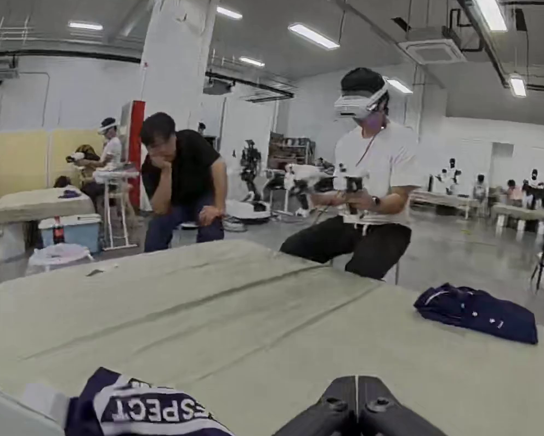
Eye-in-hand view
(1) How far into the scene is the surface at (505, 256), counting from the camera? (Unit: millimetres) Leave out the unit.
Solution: 3223
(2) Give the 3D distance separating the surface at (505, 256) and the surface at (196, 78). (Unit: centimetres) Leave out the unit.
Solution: 515.2
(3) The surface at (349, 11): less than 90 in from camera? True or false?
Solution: false
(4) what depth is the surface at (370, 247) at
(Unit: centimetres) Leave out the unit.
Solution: 120.5
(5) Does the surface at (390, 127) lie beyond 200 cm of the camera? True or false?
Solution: false
